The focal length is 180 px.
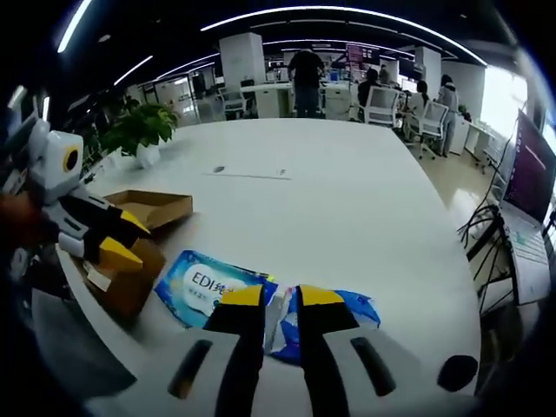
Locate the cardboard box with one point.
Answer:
(149, 208)

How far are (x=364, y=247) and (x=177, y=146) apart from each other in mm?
957

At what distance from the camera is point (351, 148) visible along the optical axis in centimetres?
61.3

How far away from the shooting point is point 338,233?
0.34 m

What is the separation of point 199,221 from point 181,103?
637.3 centimetres

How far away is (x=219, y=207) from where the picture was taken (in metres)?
0.43

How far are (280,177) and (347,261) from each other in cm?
29.4

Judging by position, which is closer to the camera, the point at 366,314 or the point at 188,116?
the point at 366,314

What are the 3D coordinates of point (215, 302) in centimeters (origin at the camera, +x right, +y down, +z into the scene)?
(-8.9, 13.7, 22.1)

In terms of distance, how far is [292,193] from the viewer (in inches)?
17.46

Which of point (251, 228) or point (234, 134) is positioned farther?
point (234, 134)

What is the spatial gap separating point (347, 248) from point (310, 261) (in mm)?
73

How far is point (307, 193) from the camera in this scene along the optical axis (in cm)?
43.8

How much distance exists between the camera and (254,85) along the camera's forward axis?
447.1 cm

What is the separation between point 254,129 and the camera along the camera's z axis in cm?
85.6

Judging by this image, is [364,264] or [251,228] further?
[251,228]

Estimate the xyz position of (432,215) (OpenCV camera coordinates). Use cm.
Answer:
(38.3, 2.6, 33.7)

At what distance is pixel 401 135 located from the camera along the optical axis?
2.50 meters
